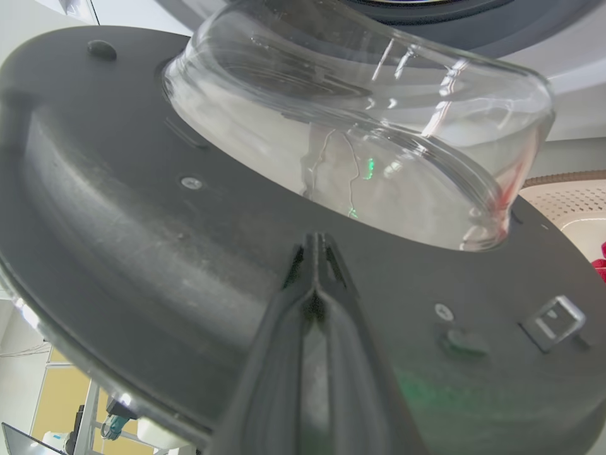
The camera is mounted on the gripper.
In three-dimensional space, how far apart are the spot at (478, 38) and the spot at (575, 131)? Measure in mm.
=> approx. 263mm
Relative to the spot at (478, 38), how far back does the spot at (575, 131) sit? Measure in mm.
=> approx. 124mm
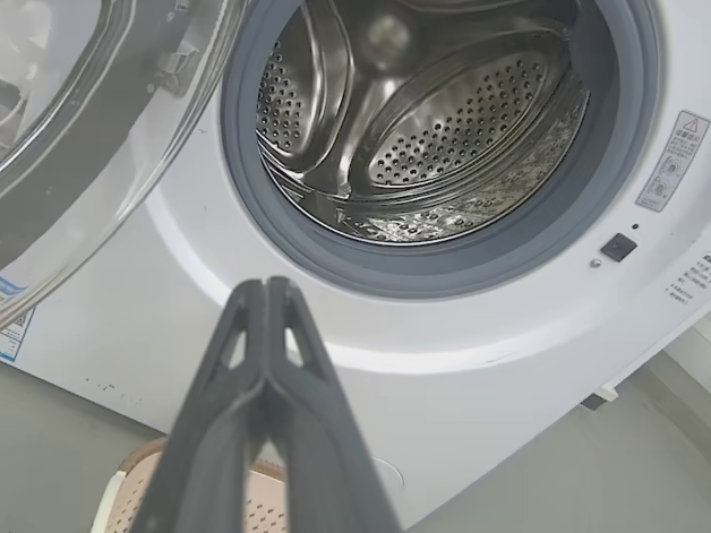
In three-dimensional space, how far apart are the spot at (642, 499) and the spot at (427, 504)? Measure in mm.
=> approx. 785mm
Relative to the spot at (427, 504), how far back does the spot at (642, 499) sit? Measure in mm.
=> approx. 554mm
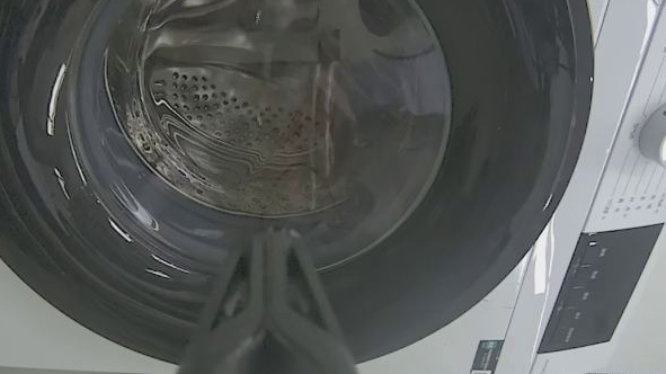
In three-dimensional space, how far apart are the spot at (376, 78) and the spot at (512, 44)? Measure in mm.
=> approx. 109mm
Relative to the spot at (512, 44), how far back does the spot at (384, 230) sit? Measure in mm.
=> approx. 107mm
